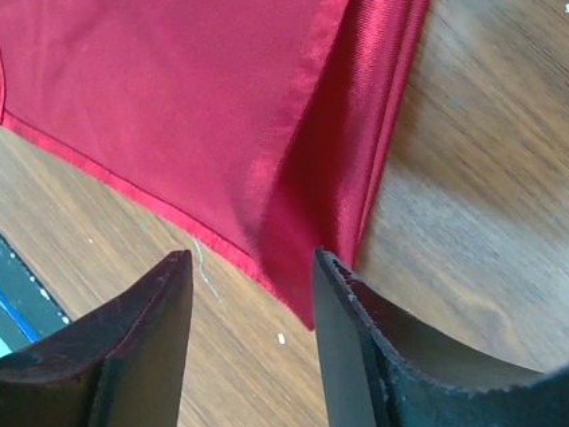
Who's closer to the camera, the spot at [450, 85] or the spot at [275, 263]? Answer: spot at [450, 85]
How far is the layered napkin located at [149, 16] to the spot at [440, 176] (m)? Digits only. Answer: 0.129
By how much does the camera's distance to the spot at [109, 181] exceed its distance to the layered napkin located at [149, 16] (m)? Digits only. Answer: 0.061
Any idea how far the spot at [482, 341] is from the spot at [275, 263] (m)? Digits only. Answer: 0.082
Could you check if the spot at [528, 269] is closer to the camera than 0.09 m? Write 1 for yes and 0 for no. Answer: 0
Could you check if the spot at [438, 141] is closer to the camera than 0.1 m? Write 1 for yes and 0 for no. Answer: 0
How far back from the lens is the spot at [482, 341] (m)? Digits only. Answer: 0.192
